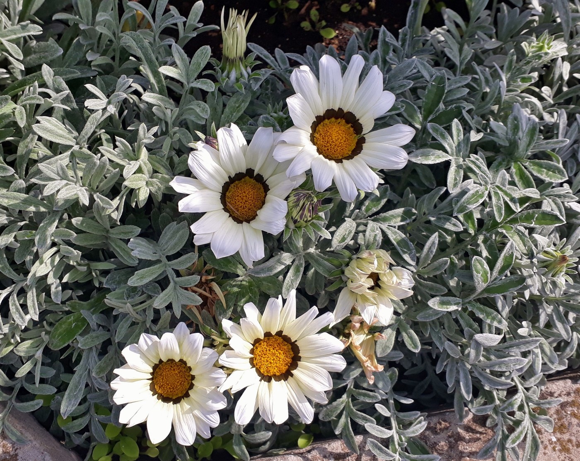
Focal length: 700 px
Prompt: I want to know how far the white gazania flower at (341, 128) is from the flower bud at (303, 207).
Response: 1.9 inches

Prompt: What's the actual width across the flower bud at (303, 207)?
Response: 0.6 inches

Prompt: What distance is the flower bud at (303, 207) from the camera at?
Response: 13.7 inches

